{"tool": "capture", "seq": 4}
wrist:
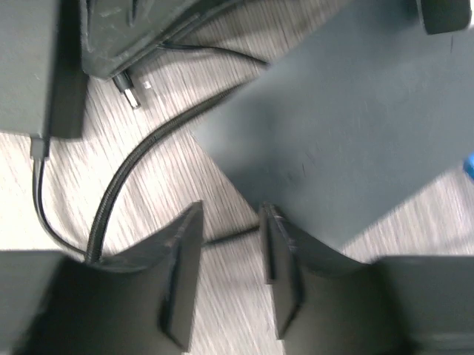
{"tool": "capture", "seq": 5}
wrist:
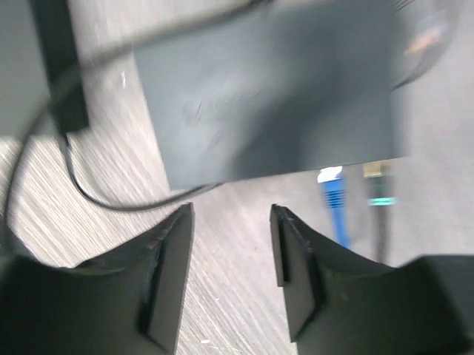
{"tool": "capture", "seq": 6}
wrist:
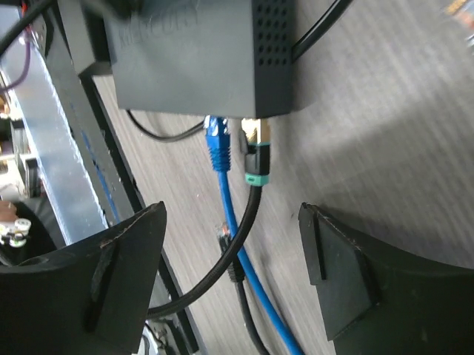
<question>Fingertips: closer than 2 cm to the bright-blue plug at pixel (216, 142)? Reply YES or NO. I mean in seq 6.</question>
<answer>NO</answer>
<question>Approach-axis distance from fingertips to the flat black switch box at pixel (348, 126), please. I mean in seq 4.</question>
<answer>3.7 cm</answer>
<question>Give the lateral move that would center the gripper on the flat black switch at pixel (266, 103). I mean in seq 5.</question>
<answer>2.1 cm right</answer>
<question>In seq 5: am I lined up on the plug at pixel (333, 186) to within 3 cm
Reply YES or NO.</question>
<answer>NO</answer>
